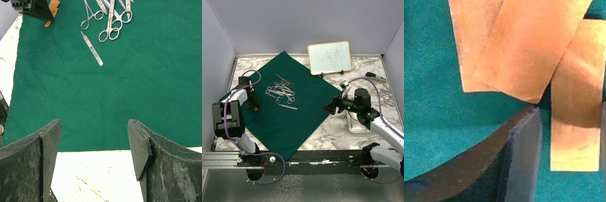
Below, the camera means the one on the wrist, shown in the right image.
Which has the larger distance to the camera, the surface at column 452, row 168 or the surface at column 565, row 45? The surface at column 565, row 45
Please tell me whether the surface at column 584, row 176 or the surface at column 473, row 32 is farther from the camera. The surface at column 584, row 176
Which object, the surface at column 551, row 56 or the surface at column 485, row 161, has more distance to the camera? The surface at column 551, row 56
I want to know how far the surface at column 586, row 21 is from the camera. 12.4cm
